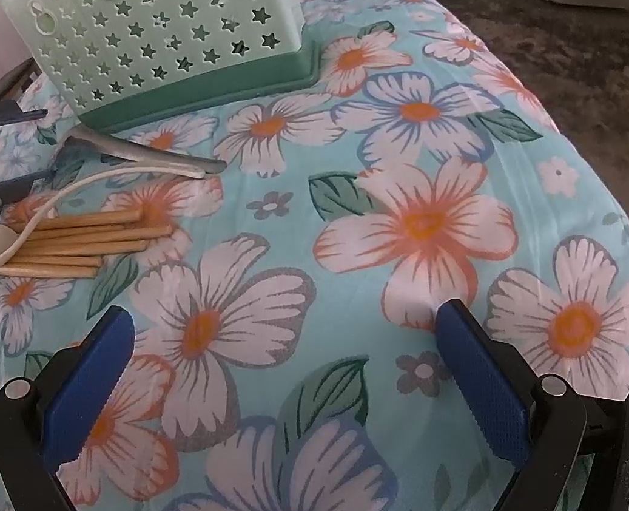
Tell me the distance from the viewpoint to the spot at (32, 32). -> 6.0 inches
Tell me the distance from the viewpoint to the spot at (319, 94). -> 7.1 inches
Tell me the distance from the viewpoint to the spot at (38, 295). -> 5.6 inches
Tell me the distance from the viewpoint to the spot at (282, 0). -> 6.2 inches
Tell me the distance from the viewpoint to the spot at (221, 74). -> 7.5 inches
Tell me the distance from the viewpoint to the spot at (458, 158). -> 5.3 inches
